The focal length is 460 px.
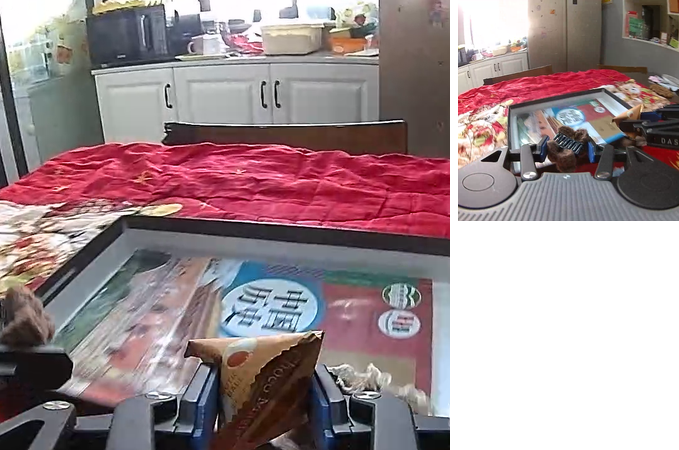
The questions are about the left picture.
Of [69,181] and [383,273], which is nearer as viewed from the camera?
[383,273]

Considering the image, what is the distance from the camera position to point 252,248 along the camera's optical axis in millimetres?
392

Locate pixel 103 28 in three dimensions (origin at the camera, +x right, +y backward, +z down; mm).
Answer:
(-586, -2051, -939)

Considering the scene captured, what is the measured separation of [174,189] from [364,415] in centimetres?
50.7

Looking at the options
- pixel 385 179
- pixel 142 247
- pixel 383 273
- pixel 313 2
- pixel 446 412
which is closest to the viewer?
pixel 446 412

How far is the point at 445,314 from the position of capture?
0.985 feet

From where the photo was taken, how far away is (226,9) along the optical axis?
2.199 meters

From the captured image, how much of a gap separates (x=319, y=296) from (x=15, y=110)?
1.880m

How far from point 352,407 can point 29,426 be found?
0.222ft

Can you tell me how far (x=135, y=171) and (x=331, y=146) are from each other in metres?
0.358

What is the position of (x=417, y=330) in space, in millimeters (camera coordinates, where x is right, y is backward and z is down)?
(128, -291, 70)

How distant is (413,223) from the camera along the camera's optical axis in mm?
437

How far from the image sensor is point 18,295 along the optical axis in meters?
0.185

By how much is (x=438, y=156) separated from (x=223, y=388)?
138.6 centimetres

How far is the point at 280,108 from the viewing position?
1844mm

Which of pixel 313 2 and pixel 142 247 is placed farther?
pixel 313 2

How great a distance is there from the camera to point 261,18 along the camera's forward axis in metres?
2.132

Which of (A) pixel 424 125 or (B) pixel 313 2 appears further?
(B) pixel 313 2

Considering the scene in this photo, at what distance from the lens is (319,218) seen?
1.545 feet

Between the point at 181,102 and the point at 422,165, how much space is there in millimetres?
1575

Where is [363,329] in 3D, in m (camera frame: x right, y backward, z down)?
(0.092, -0.300, 0.069)

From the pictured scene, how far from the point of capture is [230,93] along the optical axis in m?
1.904

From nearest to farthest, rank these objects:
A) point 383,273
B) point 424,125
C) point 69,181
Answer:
point 383,273
point 69,181
point 424,125
